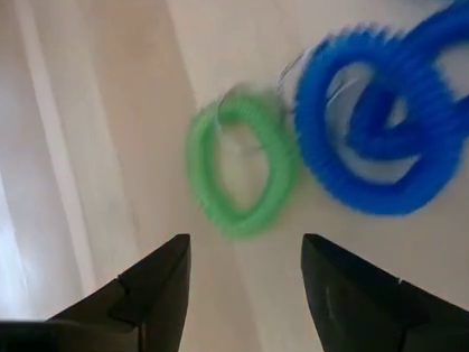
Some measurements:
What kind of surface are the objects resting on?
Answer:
A pale, wood-like surface
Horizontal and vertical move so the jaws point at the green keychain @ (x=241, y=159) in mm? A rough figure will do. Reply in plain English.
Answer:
The planar move that aligns the end effector with the green keychain @ (x=241, y=159) is 0 mm left and 15 mm up.
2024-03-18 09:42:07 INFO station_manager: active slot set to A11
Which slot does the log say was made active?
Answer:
The log says the active slot was set to A11.
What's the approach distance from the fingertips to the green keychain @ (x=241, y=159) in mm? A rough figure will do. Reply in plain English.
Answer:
To be level with the green keychain @ (x=241, y=159), the gripper must still advance 48 mm.
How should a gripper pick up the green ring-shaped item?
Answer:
Close the fingers gently across one side of the band, since it looks soft and flexible and could slip or deform.
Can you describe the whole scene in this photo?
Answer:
A blurry view from above shows a green coiled ring and blue coiled rings lying on a pale surface, with thin metal loops near them. The two dark fingers of a gripper reach in from the bottom edge.
